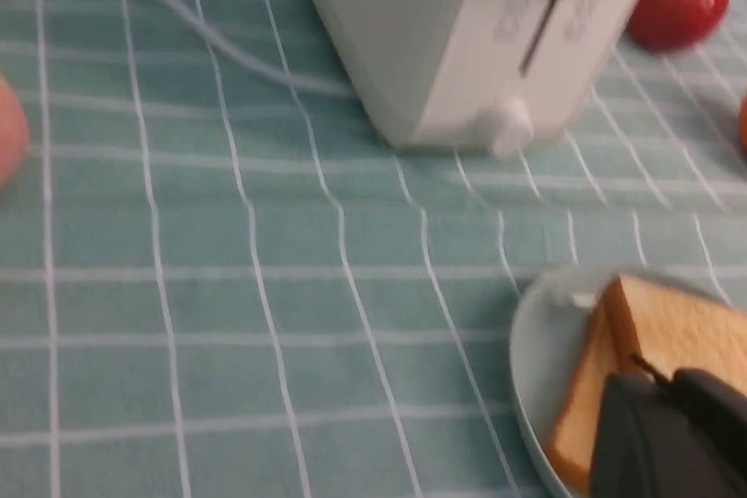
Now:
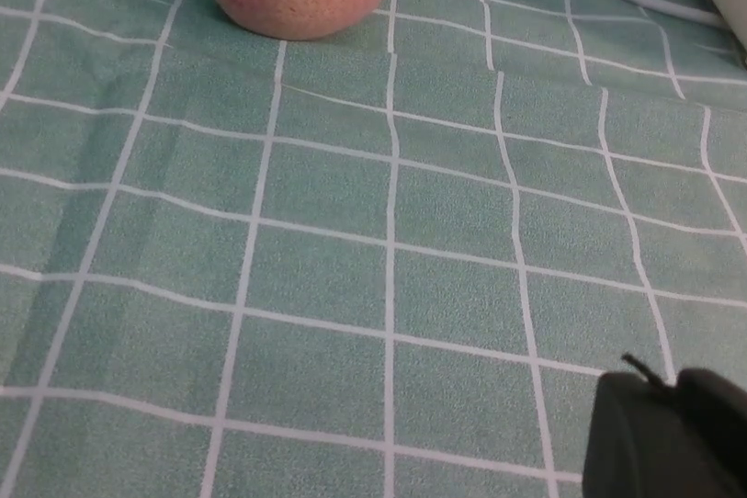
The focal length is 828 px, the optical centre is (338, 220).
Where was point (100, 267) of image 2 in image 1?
out of view
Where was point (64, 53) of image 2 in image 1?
out of view
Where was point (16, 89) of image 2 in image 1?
out of view
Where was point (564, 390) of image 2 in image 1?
out of view
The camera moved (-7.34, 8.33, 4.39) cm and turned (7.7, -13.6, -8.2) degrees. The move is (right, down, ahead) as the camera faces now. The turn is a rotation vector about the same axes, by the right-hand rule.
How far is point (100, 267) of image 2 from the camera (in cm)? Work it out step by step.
Match in image 1: out of view, so can't triangulate
Depth ≈ 24.4 cm
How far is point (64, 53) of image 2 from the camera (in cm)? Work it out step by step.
Match in image 1: out of view, so can't triangulate
Depth ≈ 30.5 cm
